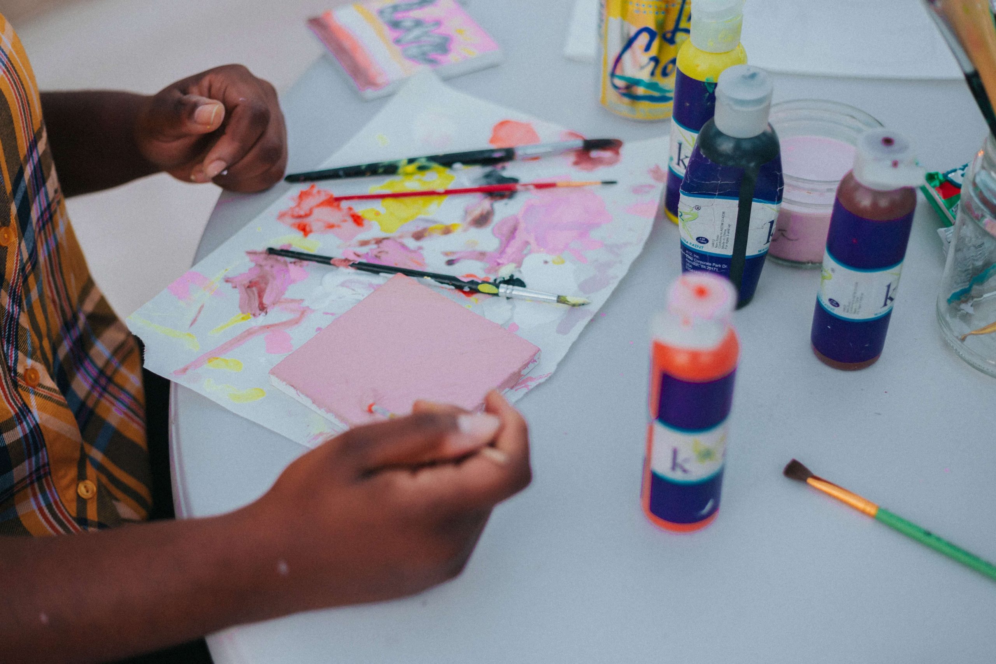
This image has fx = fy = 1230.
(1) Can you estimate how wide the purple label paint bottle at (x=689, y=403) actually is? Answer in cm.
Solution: 3.5 centimetres
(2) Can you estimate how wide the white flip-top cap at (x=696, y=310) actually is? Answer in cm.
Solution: 3.7 centimetres
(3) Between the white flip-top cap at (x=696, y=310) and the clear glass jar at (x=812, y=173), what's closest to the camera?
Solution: the white flip-top cap
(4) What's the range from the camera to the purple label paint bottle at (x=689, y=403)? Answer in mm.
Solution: 551 millimetres
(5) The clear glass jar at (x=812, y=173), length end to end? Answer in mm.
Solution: 101 millimetres
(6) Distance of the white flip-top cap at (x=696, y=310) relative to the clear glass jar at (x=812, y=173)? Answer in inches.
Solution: 9.8 inches
